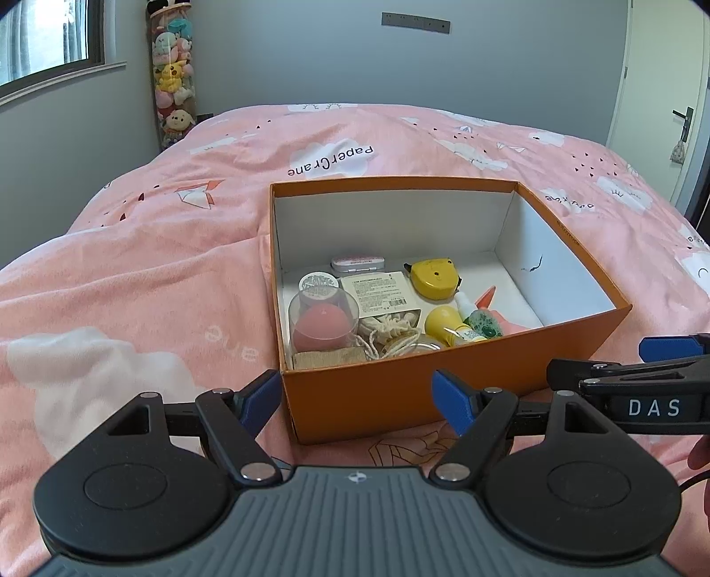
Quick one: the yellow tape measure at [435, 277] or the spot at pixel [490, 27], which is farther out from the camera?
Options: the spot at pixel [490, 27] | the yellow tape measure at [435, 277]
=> the spot at pixel [490, 27]
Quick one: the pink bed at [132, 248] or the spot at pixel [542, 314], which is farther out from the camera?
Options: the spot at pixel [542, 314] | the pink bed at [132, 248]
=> the spot at pixel [542, 314]
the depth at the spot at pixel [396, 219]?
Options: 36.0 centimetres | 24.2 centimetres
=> 36.0 centimetres
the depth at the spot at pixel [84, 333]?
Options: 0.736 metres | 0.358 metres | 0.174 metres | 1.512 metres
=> 0.174 metres
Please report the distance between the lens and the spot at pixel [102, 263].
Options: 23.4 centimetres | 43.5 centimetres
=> 23.4 centimetres
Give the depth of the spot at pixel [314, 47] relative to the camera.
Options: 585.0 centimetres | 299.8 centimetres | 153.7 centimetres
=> 153.7 centimetres
